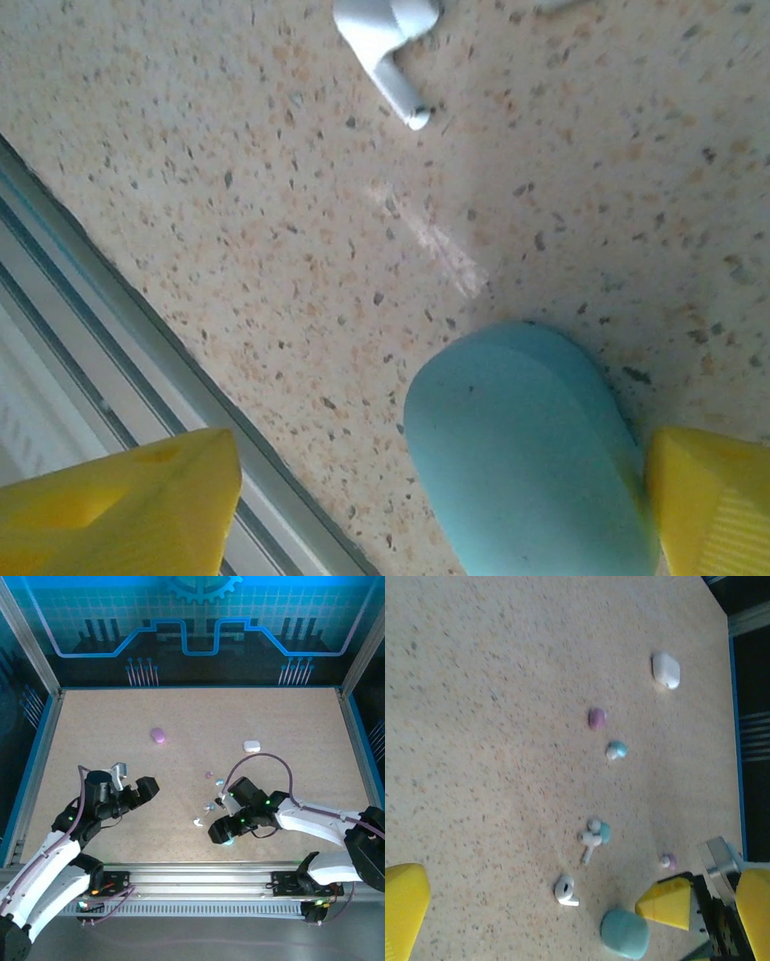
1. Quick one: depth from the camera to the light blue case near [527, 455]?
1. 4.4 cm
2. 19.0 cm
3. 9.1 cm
3. 9.1 cm
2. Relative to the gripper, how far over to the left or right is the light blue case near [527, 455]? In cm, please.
1.5 cm to the right
